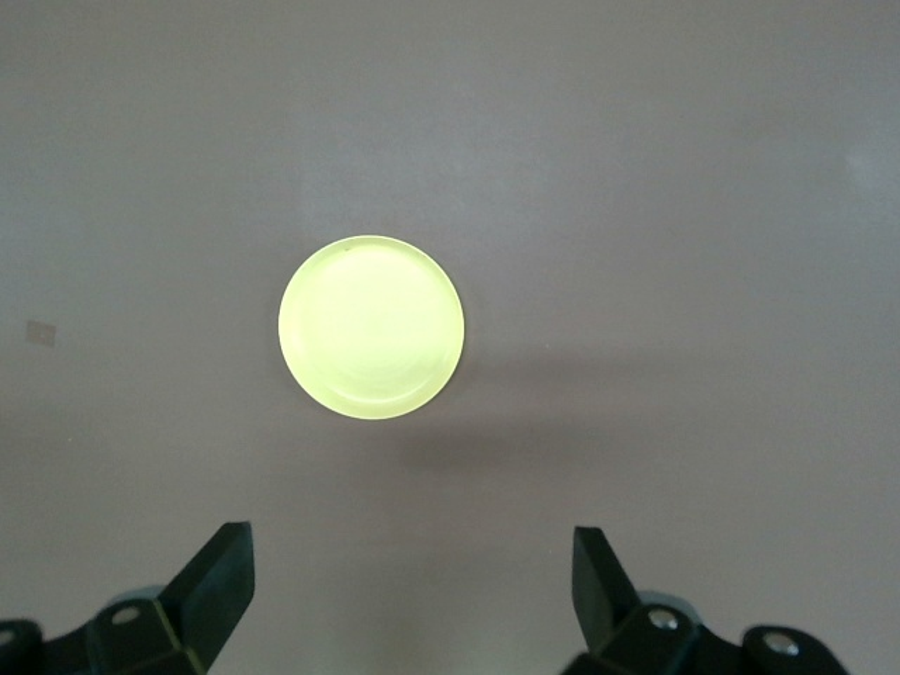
How far across, left or right, is the yellow plate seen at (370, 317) from the jaws, in inches?
left by 2.8 inches

In the camera on the hand, the yellow plate is how much up or down from the gripper center line, in inches?
up by 1.5 inches

How far does the hand have to reach forward to get level with the yellow plate, in inches?
approximately 15.8 inches

